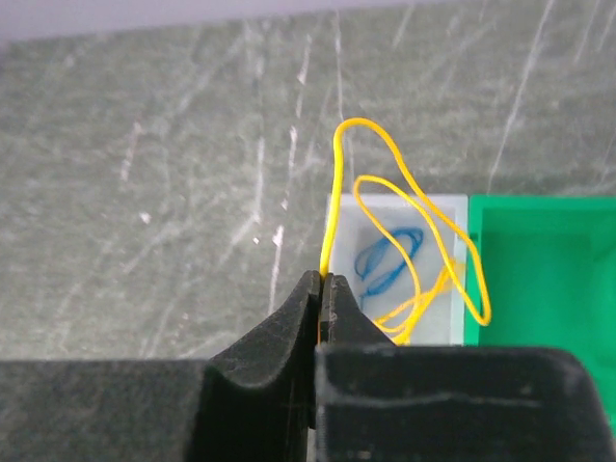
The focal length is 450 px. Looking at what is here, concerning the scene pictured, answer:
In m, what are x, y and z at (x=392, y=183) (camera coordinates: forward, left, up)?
(0.456, -0.087, 0.049)

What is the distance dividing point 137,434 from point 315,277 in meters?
0.11

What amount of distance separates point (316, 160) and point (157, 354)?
278 mm

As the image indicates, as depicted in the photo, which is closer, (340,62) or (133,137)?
(340,62)

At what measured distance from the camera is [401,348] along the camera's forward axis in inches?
1.38

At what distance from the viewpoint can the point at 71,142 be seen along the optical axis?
63.4cm

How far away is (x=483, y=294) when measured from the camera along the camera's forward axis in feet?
1.14

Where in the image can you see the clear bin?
(347,213)

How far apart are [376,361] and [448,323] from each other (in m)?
0.41

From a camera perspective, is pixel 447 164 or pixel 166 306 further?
pixel 166 306

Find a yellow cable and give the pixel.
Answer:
(339, 162)

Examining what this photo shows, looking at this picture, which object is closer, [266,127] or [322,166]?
[322,166]

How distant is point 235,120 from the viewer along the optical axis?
0.55 metres

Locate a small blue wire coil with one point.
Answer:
(387,255)

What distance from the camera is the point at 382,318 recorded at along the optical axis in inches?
17.09

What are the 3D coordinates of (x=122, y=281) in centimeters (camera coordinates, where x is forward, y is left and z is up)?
(55.1, 21.9, -6.0)

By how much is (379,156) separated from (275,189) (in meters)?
0.12

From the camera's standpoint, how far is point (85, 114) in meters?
0.64

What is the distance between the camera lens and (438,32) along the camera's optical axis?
49.0 cm

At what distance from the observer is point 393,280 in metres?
0.44
